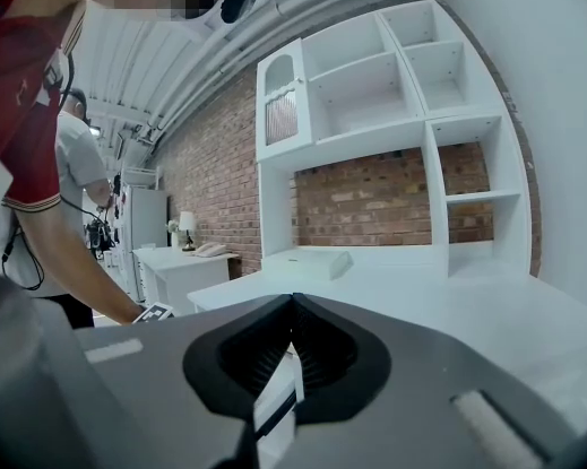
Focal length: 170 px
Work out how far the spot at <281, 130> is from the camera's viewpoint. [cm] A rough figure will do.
67 cm
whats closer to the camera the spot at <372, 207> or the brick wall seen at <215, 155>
the spot at <372, 207>
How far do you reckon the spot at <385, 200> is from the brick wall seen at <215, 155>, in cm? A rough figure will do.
157 cm
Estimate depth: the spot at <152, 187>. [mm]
2630 mm
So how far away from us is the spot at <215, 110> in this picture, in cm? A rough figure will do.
150 cm
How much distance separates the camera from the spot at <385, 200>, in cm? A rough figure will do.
76 cm
